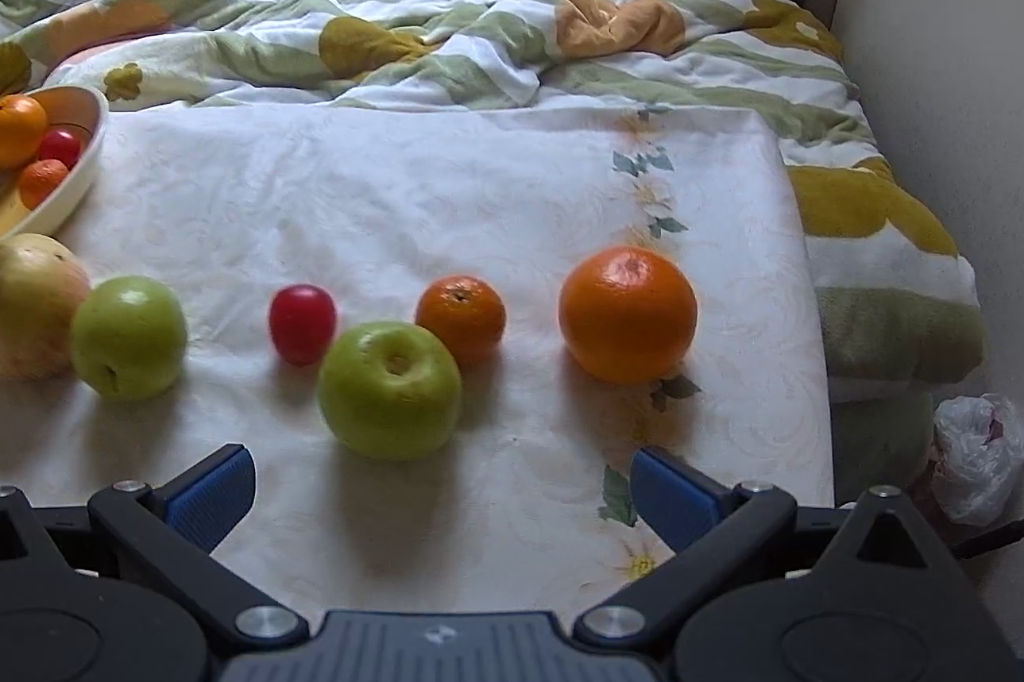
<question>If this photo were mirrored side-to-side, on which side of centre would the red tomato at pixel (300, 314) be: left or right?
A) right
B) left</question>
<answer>A) right</answer>
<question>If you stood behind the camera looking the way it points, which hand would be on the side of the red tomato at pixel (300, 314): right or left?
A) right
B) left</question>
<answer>B) left</answer>
